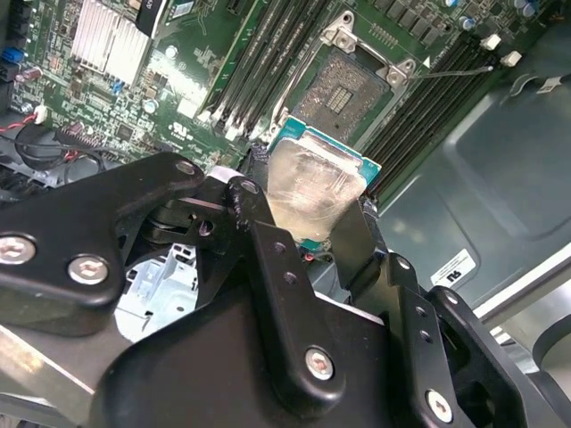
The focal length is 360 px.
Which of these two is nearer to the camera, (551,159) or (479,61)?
(551,159)

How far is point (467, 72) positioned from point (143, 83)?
0.237m

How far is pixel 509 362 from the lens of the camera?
9.4 cm

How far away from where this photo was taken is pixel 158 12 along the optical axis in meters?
0.176

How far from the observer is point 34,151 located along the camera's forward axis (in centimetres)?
28.6

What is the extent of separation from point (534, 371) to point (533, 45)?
0.281 metres

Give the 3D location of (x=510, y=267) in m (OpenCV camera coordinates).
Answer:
(0.118, 0.029, 0.182)

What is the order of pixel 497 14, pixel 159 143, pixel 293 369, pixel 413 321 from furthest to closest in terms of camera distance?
1. pixel 159 143
2. pixel 497 14
3. pixel 413 321
4. pixel 293 369

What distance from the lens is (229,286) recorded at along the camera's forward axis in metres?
0.094

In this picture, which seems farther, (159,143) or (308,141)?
(159,143)

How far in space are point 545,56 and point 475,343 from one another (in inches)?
8.95

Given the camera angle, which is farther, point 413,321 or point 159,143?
point 159,143

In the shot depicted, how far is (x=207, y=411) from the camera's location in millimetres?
53

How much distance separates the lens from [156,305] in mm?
284

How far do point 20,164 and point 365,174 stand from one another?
0.284 metres

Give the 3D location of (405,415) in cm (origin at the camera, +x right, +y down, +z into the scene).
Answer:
(2.3, 3.8, 6.5)

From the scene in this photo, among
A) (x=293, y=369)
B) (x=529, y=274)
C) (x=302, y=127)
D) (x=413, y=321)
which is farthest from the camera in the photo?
(x=529, y=274)

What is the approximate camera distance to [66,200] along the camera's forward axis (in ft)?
0.233

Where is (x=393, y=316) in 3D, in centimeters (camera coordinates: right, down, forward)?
(2.9, 2.7, 9.3)

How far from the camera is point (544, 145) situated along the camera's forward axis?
0.672 ft

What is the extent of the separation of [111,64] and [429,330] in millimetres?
263

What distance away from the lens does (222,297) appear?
0.076 m

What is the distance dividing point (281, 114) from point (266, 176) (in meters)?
0.154
